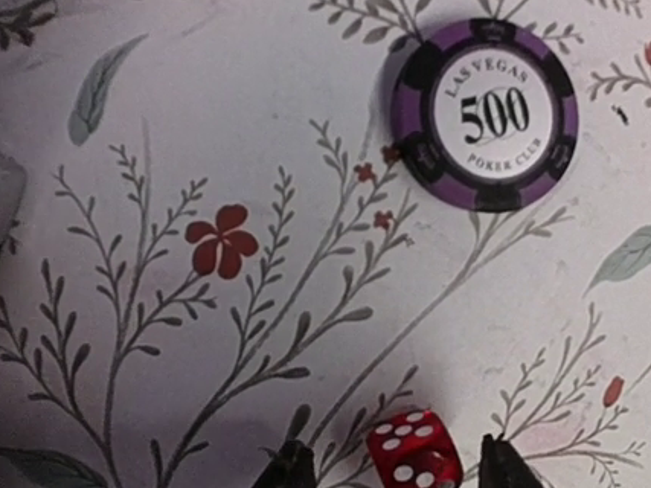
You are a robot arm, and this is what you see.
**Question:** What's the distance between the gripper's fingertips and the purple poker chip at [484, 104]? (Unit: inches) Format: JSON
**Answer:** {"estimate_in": 2.9}

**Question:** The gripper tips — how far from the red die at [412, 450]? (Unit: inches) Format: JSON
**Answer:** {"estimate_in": 0.2}

